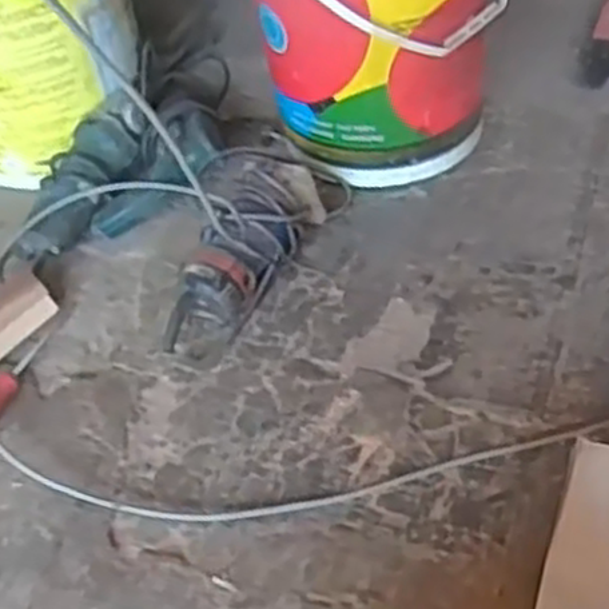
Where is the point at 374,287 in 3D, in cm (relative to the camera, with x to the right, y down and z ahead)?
(8.0, -1.9, 110.3)

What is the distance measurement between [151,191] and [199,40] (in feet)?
1.37

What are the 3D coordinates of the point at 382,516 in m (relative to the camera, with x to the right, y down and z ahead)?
(0.072, 0.194, 0.883)

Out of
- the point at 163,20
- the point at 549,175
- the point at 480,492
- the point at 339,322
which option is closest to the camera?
the point at 480,492

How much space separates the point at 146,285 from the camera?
3.864 feet

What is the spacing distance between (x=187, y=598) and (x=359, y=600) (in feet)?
0.50

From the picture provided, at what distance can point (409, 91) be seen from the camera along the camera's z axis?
1.14m

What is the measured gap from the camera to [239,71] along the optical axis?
149.5 cm

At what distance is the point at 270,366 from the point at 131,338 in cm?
16.8

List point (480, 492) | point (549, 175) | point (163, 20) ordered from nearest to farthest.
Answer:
point (480, 492)
point (549, 175)
point (163, 20)

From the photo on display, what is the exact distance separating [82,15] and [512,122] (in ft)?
1.82

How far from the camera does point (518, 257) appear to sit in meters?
1.09

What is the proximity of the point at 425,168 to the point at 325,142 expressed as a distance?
0.13 metres

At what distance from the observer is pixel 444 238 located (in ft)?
3.69

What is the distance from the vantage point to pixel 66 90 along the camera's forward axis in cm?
123.8

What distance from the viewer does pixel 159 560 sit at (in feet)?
2.93

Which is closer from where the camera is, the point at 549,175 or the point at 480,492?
the point at 480,492

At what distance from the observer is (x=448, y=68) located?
1.13 m

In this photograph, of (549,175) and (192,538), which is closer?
(192,538)

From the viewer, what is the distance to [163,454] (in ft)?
3.24

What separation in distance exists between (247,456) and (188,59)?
770 millimetres

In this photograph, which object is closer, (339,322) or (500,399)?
(500,399)

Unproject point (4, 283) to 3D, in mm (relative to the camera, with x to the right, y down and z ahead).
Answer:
(-336, -22, 1138)
